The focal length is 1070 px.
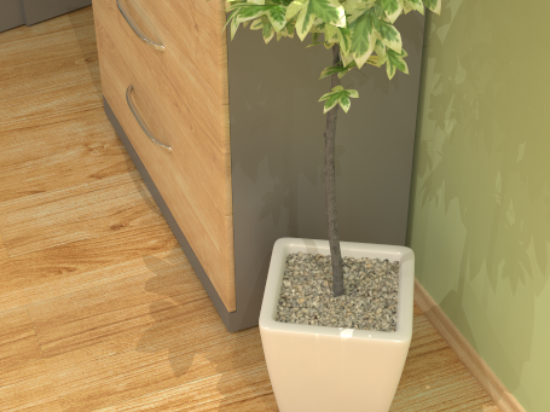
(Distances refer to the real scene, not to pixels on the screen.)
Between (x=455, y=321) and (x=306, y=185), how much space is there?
49cm

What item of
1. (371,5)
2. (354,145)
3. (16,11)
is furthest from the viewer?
(16,11)

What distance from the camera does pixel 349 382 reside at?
223 centimetres

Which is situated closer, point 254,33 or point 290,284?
point 254,33

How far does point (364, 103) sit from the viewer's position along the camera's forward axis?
235 cm

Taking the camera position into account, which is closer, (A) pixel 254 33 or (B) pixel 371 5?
(B) pixel 371 5

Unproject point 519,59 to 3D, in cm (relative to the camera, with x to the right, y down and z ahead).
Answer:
(45, -27, 204)

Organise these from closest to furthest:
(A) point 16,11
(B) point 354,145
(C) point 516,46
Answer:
(C) point 516,46
(B) point 354,145
(A) point 16,11

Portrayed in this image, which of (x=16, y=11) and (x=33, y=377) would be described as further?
(x=16, y=11)

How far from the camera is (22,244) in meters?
2.87

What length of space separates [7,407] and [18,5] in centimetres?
192

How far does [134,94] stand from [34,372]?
0.85 m

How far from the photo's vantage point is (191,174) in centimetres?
256

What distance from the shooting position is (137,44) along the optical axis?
109 inches

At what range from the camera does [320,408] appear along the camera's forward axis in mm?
2311

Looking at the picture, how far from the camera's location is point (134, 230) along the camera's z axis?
292 centimetres

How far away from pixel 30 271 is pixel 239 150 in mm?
804

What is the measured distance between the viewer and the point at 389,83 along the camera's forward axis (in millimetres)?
2352

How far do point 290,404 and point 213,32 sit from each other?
81cm

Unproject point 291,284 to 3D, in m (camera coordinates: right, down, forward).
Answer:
(0.03, 0.17, 2.29)

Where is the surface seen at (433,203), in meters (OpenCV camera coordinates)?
(0.36, -0.01, 2.50)

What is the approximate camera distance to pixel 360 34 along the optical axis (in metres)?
1.74

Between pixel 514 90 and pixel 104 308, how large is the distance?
1.16 m
